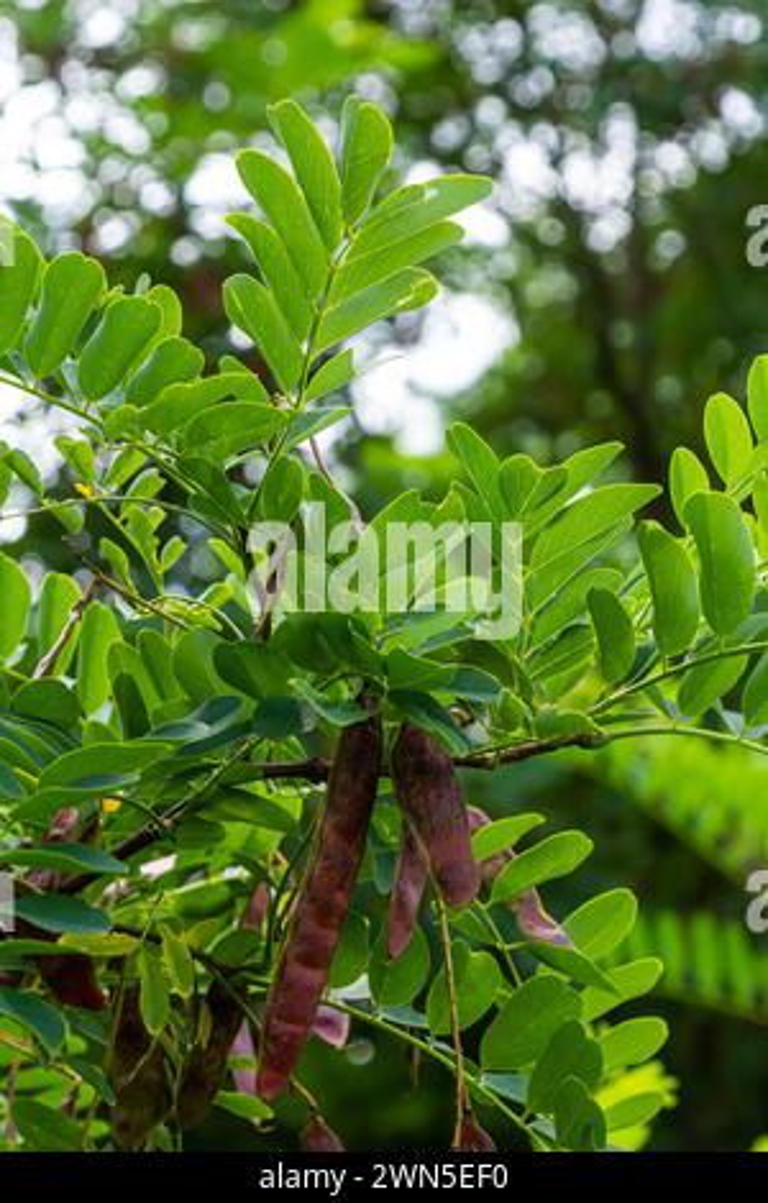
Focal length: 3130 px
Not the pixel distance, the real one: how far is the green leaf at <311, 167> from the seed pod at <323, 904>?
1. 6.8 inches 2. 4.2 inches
1
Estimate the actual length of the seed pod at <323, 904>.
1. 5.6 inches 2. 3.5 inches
2
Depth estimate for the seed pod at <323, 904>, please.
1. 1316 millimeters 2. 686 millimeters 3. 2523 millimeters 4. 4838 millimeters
2
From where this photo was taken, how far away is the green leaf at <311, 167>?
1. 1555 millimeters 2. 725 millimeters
2
